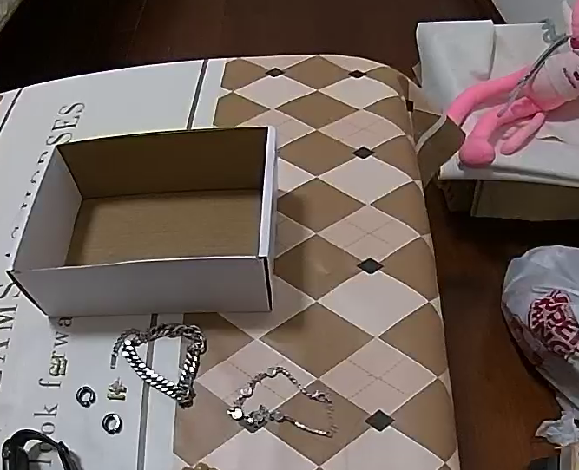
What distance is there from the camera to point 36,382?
0.356m

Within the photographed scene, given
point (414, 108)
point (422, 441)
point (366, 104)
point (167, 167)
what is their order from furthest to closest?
point (414, 108) > point (366, 104) > point (167, 167) > point (422, 441)

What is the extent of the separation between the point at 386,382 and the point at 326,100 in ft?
0.953

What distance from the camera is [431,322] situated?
0.371 metres

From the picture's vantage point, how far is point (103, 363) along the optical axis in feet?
1.190

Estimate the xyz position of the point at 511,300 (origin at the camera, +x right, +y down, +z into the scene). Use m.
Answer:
(0.344, 0.092, 0.779)

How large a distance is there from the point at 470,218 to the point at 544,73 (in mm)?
312

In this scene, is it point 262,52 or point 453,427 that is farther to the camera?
point 262,52

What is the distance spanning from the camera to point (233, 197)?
0.440 meters

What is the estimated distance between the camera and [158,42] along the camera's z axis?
1.377 m

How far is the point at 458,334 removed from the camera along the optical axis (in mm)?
836

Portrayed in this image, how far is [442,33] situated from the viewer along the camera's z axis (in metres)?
1.007

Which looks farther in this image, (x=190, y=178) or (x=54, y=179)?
(x=190, y=178)

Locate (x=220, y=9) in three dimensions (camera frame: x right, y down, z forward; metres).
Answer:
(-0.214, -0.668, 1.466)

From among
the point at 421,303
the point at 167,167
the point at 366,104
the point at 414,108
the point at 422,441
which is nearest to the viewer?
the point at 422,441

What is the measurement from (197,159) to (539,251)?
0.645 metres

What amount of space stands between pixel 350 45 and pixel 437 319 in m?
1.114

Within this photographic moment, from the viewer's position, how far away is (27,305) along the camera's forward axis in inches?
15.55

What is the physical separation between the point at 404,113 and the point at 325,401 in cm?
29.9

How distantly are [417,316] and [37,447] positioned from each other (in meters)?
0.289

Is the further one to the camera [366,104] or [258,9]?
[258,9]

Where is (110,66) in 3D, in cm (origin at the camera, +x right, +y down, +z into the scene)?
(-47.4, -46.8, 132.8)

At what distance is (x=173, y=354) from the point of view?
365mm
